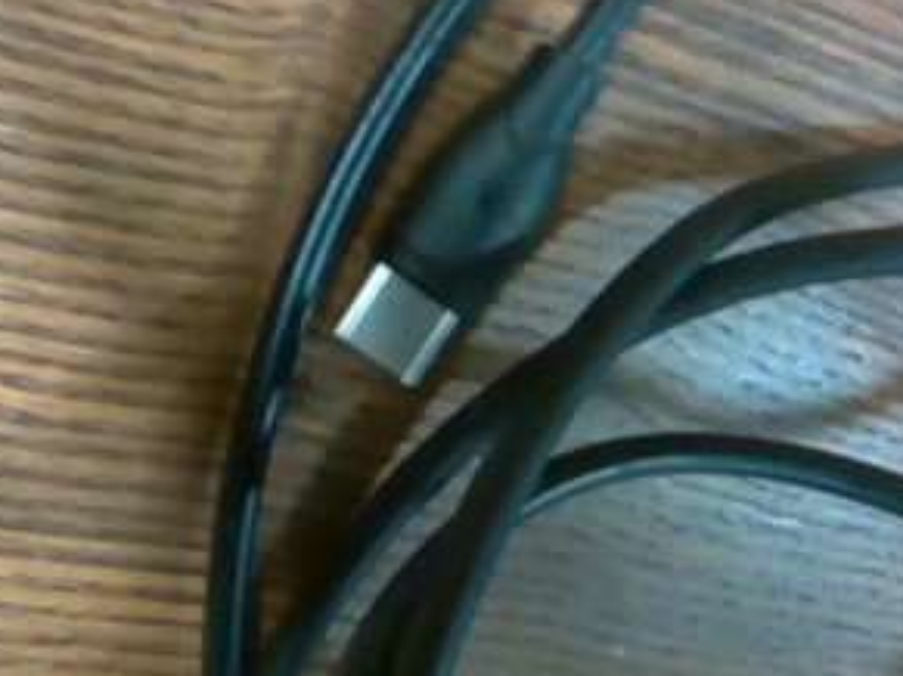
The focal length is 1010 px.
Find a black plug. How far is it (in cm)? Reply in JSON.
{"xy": [473, 218], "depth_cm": 8.4}
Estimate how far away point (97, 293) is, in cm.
7.8
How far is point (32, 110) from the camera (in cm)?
7.3
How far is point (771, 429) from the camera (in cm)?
10.3
